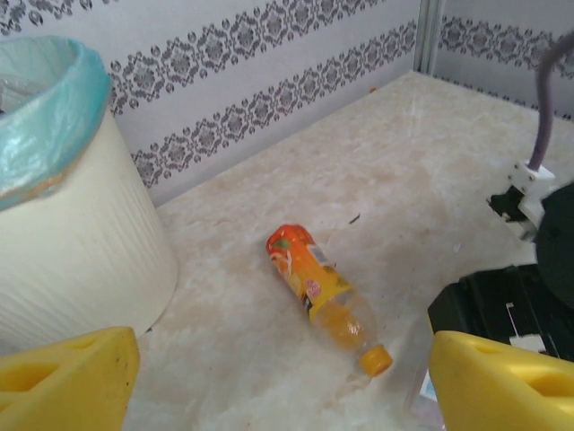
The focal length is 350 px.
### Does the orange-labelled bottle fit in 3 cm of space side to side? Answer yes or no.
No.

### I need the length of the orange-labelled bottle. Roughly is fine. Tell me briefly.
Roughly 20 cm.

